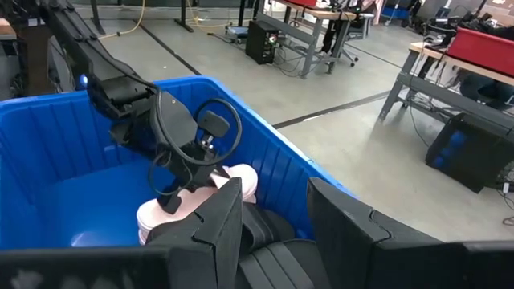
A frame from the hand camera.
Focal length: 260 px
Centering the tool tip on the pink slide seen at (152, 217) calls for a sideways translation of 18.8 cm to the left.
The camera is separated from the pink slide seen at (152, 217) by 45.1 cm.
Looking through the wrist camera, the vertical separation between the gripper's forward line and the pink slide seen at (152, 217) is 22.2 cm down.
